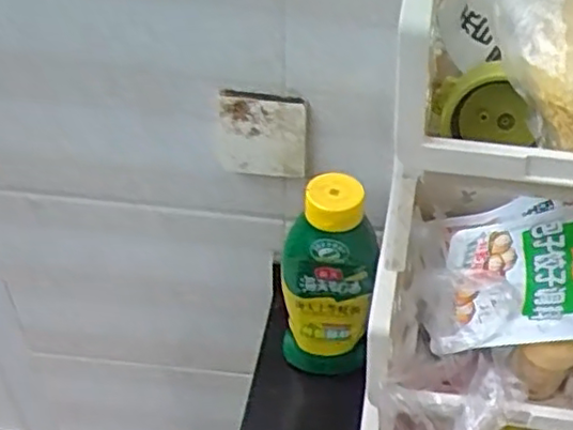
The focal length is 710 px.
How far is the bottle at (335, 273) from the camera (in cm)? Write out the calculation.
Endpoints: (341, 172), (313, 373)
Physical size ~ 20.2 cm
Apparent size = sqrt((341 - 313)**2 + (373 - 172)**2) = 203 px
Depth = focal length * physical size / apparent size = 710 * 20.2 / 203 = 70.7 cm
